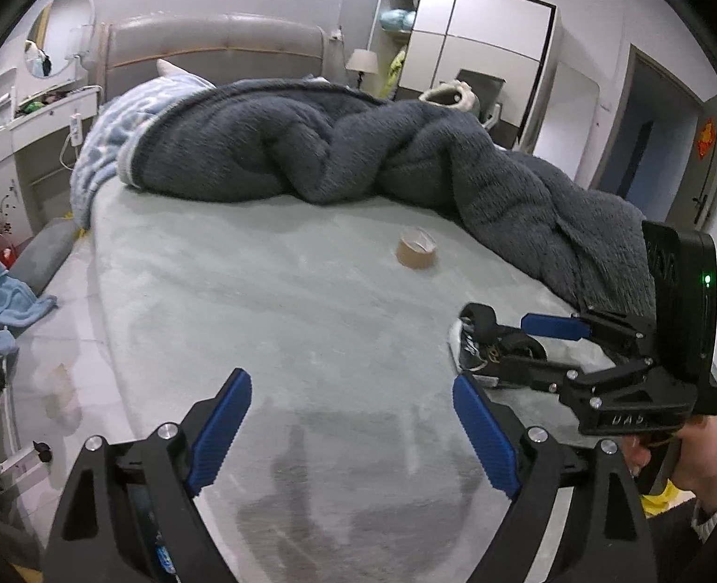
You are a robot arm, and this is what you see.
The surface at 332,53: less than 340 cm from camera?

Yes

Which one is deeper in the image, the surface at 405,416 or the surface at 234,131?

surface at 234,131

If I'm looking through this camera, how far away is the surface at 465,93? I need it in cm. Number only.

141.2

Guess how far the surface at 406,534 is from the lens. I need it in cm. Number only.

11.2

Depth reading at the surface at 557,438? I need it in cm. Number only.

16.4

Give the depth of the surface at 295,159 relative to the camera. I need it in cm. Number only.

33.4

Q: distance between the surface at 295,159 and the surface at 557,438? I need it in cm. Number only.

40.7

